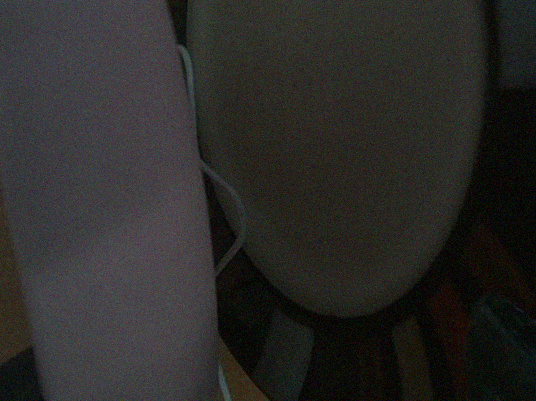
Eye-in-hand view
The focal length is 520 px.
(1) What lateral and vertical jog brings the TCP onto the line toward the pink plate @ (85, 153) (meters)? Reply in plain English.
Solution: Slide 0.03 meters to the left and 0.04 meters up.
